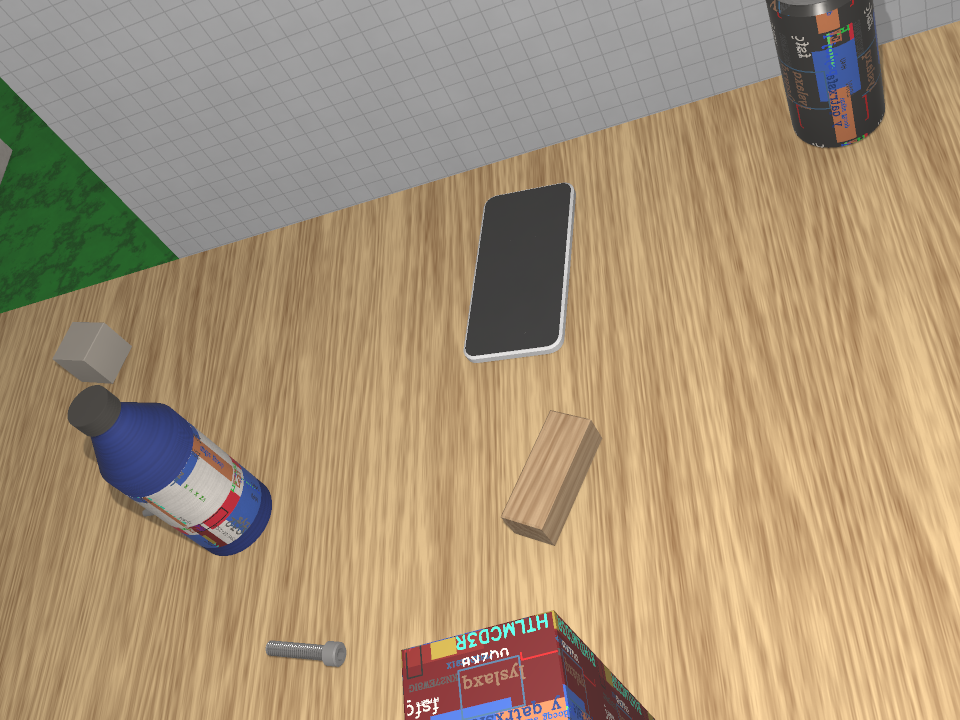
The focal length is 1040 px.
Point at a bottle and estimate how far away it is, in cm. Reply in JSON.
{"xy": [173, 470], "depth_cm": 67.2}
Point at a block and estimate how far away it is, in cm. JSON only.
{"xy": [552, 477], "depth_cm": 65.0}
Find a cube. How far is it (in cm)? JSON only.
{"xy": [92, 352], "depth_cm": 88.5}
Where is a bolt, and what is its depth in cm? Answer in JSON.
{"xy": [309, 651], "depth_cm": 66.9}
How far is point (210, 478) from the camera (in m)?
0.700
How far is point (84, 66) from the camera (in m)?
1.165
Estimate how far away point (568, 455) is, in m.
0.654
